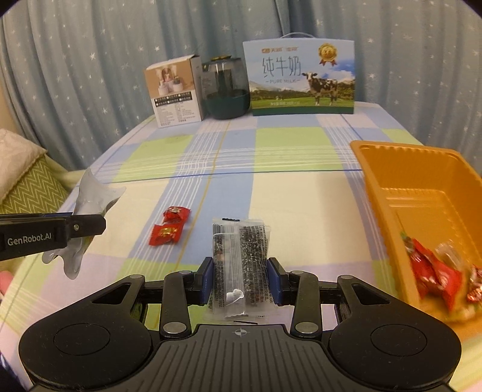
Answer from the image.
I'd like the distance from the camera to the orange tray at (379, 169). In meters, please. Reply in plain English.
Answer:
The camera sees the orange tray at (379, 169) at a depth of 0.28 meters.
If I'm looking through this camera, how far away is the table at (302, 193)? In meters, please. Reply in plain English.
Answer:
The distance between the lens and the table at (302, 193) is 0.31 meters.
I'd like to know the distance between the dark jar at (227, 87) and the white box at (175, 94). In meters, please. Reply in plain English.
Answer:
The dark jar at (227, 87) and the white box at (175, 94) are 0.15 meters apart.
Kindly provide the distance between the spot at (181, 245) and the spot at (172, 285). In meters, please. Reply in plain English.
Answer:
As the crow flies, the spot at (181, 245) to the spot at (172, 285) is 0.19 meters.
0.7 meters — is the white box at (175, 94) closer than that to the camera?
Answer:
yes
